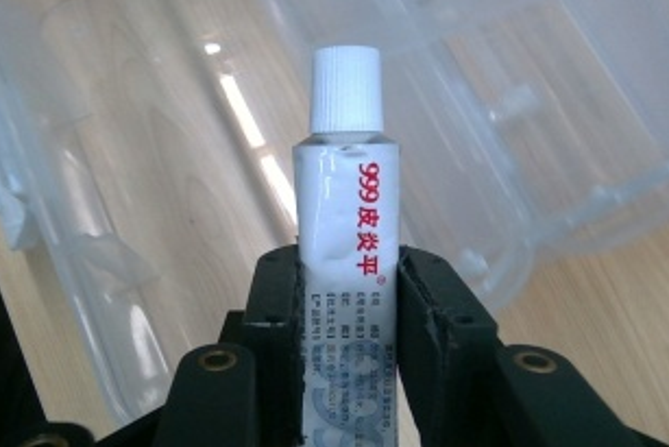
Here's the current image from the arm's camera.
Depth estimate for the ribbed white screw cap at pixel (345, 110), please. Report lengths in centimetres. 9.5 centimetres
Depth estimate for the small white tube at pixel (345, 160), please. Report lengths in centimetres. 9.2 centimetres
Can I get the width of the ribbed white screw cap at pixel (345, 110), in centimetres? 1.3 centimetres
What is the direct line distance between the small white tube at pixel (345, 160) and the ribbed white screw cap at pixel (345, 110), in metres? 0.011 metres
